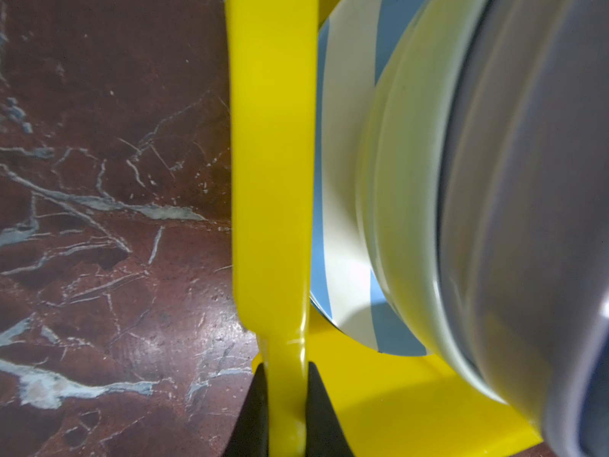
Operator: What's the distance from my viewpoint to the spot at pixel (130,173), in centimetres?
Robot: 13 cm.
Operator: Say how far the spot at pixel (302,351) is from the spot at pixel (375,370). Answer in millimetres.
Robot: Around 89 mm.
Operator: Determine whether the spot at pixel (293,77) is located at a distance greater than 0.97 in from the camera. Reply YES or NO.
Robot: YES
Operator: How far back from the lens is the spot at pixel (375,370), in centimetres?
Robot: About 14 cm.
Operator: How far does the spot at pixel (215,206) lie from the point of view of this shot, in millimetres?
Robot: The spot at pixel (215,206) sits about 150 mm away.
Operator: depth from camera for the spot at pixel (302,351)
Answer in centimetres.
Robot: The depth is 7 cm.
